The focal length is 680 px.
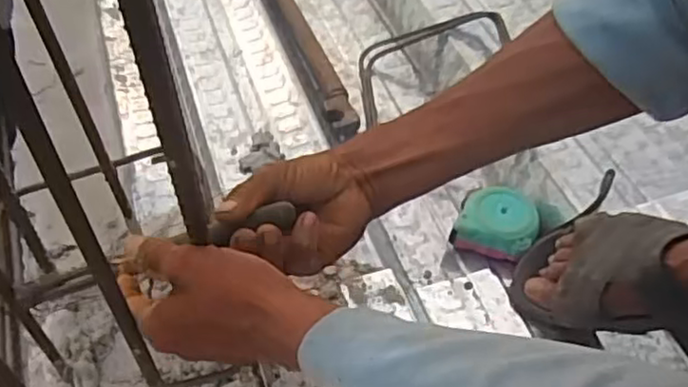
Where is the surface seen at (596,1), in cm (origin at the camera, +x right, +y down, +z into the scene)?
(14.6, -11.2, 42.0)

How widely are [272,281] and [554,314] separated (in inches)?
15.45

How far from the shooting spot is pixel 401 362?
13.19 inches

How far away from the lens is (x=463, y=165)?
47.3 cm

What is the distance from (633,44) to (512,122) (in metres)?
0.079

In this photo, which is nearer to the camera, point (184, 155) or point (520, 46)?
point (184, 155)

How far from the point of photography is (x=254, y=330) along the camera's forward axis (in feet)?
1.182

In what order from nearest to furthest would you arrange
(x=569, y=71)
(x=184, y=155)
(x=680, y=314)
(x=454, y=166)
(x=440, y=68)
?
(x=184, y=155), (x=569, y=71), (x=454, y=166), (x=680, y=314), (x=440, y=68)

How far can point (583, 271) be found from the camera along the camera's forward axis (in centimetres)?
63.4

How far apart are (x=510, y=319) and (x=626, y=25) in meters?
0.347

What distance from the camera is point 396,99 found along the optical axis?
2.967ft

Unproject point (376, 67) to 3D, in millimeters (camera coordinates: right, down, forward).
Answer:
(42, -169, 934)

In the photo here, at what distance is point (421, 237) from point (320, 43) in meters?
0.366

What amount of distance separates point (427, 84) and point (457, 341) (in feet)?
2.017

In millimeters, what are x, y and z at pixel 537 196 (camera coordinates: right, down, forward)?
(202, 4, 738)

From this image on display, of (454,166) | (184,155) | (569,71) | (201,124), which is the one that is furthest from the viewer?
(201,124)

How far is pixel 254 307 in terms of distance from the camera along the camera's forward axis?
360 millimetres

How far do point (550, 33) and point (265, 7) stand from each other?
60.0 cm

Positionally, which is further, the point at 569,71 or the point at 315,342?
the point at 569,71

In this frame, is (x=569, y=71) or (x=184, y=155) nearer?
(x=184, y=155)

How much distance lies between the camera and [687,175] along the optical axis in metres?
0.756

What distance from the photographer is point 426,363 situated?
33.5 centimetres

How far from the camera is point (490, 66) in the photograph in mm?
453
